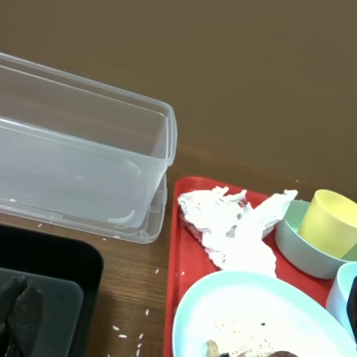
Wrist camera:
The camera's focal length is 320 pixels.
* **the plate at (254,308) depth (inches):** 12.3
* **the point at (298,80) depth (inches):** 22.7
* **the point at (134,158) depth (inches):** 12.0
* **the point at (281,38) depth (inches):** 21.3
* **the point at (45,91) depth (inches):** 18.0
* **the point at (343,166) depth (inches):** 26.1
* **measured distance the plate at (254,308) to the point at (45,91) (inches):** 15.2
* **depth of the point at (204,333) (inches):** 10.8
